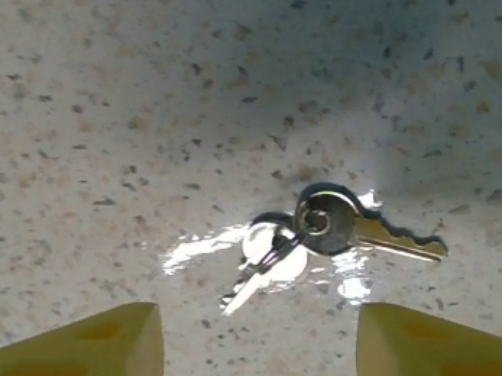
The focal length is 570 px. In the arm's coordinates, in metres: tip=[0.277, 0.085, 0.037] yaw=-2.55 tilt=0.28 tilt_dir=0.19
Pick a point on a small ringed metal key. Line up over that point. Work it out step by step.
Small ringed metal key: pixel (365, 233)
Where the gripper would land: (293, 238)
Offset right in the image ≈ 0.015 m
Offset up in the image ≈ 0.003 m
Image right, in the arm's axes = (cos(yaw), sin(yaw)) = (cos(-2.55), sin(-2.55)) = (-0.830, -0.558)
Image up, in the arm's axes = (-sin(yaw), cos(yaw)) = (0.558, -0.830)
Move = offset right × image right + offset up × image up = 0.015 × (-0.830, -0.558) + 0.003 × (0.558, -0.830) = (-0.011, -0.011) m
Goal = tip + move = (0.277, 0.085) + (-0.011, -0.011) = (0.266, 0.074) m
Length of the move = √((-0.011)² + (-0.011)²) = 0.016 m
Lined up before moving (within 0.02 m)? 0.016 < 0.02, so yes
